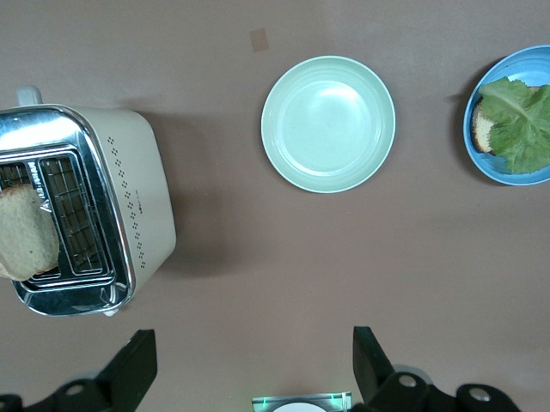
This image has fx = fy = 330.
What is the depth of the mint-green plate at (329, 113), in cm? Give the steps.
Real size: about 19.9 cm
Edge pixels: (328, 56), (328, 192)
Apparent size = 192 - 56 = 136 px
Distance = focal length * real size / apparent size = 330 * 19.9 / 136 = 48.3 cm
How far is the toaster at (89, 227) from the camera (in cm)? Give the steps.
Real size: about 24.2 cm
Edge pixels: (74, 107), (100, 311)
Apparent size = sqrt((100 - 74)^2 + (311 - 107)^2) = 206 px
Distance = focal length * real size / apparent size = 330 * 24.2 / 206 = 38.8 cm
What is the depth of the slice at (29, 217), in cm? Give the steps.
Real size: about 10.5 cm
Edge pixels: (29, 184), (29, 277)
Apparent size = 277 - 184 = 93 px
Distance = focal length * real size / apparent size = 330 * 10.5 / 93 = 37.3 cm
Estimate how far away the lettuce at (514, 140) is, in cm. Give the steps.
Real size: about 13.3 cm
Edge pixels: (514, 81), (514, 172)
Apparent size = 172 - 81 = 91 px
Distance = focal length * real size / apparent size = 330 * 13.3 / 91 = 48.2 cm
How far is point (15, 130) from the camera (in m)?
0.35
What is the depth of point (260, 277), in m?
0.59
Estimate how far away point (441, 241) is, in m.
0.56
